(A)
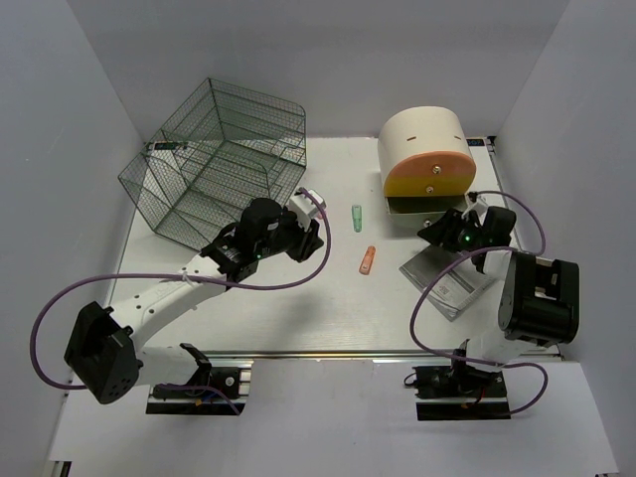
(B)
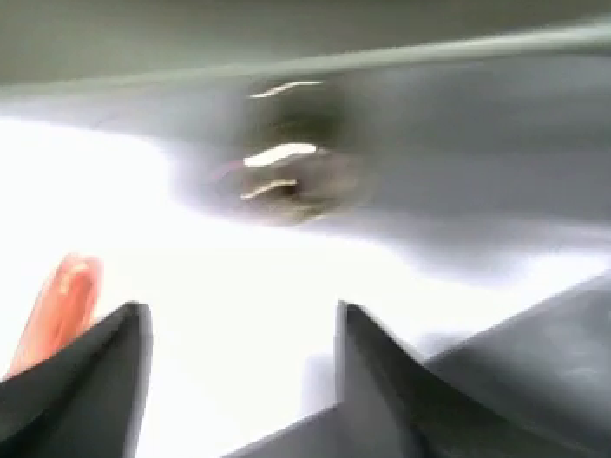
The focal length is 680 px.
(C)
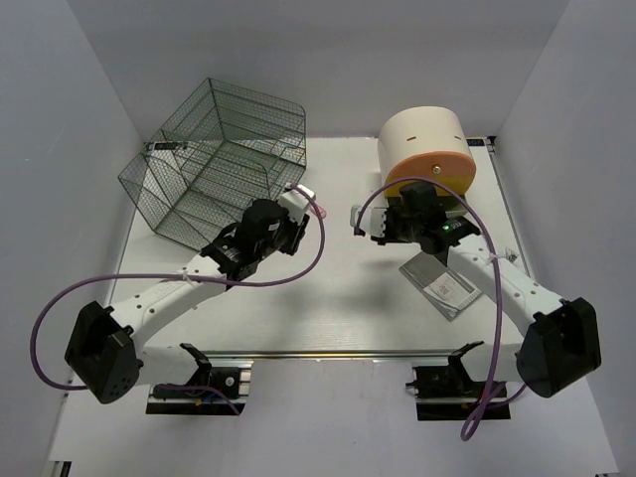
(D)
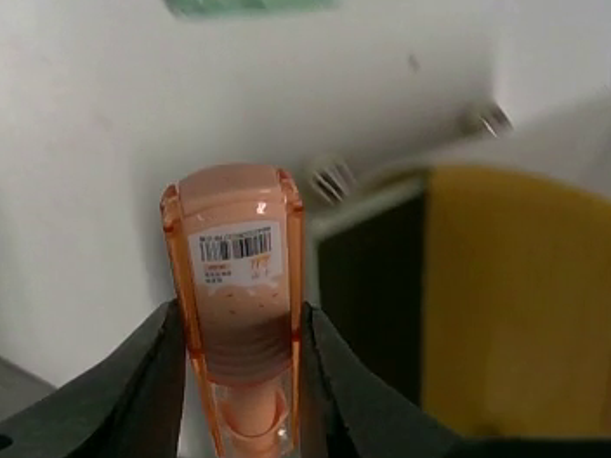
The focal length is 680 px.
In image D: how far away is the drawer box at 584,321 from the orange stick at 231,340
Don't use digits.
thirteen centimetres
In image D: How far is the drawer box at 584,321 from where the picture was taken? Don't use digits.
twenty-two centimetres
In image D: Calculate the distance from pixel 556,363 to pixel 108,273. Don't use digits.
eighteen centimetres
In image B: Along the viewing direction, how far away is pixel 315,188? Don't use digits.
thirteen centimetres
